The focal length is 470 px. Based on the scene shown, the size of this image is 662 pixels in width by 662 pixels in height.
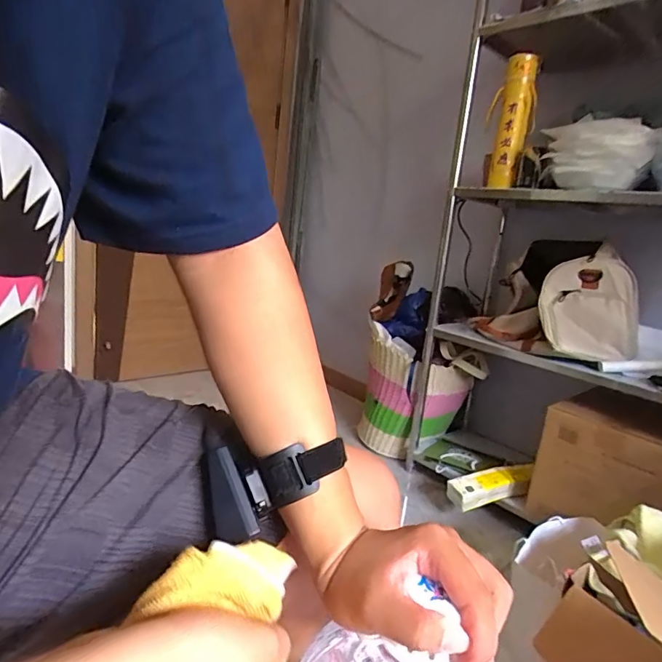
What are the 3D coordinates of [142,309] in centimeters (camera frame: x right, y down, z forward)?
(-73.1, -8.3, 183.0)

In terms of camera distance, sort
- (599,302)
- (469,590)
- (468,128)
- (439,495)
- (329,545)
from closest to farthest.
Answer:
(469,590)
(329,545)
(599,302)
(468,128)
(439,495)

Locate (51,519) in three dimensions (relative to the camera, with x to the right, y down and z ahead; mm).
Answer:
(-182, 123, 307)

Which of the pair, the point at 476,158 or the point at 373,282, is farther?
the point at 373,282

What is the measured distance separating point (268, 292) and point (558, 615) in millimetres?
647

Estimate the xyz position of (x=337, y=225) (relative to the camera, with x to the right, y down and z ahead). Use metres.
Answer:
(0.025, -0.427, 1.914)

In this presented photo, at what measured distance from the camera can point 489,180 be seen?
1.256 metres

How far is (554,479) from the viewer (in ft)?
3.726

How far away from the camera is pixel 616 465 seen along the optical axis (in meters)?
1.002

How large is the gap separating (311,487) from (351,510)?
0.125 ft

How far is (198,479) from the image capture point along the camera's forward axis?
1.170 feet

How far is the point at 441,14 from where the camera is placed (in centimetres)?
126.7

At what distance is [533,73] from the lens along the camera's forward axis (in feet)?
3.827

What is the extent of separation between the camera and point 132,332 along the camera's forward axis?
1812 millimetres

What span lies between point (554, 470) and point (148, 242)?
1.120 m

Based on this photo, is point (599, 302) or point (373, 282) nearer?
point (599, 302)

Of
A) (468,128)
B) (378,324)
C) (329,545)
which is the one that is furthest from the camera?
(378,324)

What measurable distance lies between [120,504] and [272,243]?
21.3 cm

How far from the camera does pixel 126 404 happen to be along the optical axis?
384 mm

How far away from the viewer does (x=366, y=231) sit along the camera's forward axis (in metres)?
1.809

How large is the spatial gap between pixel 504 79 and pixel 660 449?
0.944 meters

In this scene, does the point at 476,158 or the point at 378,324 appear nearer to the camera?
the point at 476,158

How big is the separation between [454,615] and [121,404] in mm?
284
